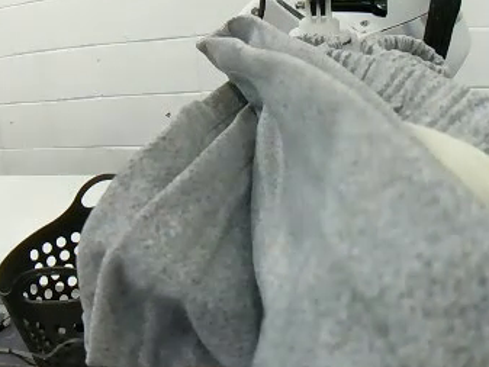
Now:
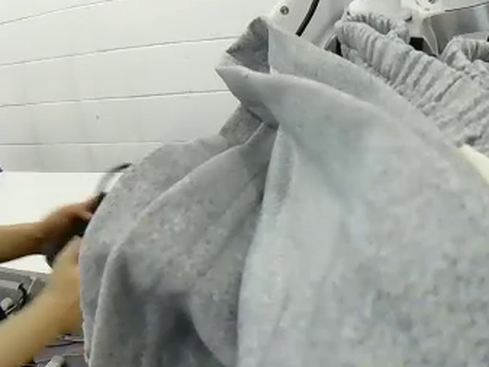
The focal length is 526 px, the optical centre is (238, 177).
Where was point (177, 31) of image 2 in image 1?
[91, 34]
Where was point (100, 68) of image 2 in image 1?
[15, 72]
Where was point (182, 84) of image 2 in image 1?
[95, 88]
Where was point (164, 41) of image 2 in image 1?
[78, 44]
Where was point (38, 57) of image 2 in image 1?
out of view
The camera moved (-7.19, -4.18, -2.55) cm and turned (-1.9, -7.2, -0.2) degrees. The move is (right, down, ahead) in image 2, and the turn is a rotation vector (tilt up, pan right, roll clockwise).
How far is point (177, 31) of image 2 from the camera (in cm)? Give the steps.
In image 1: (91, 34)
Lens distortion: too large to triangulate
Depth ≈ 173.5 cm
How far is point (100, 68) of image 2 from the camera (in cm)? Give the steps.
In image 1: (15, 72)
Lens distortion: too large to triangulate
Depth ≈ 189.2 cm
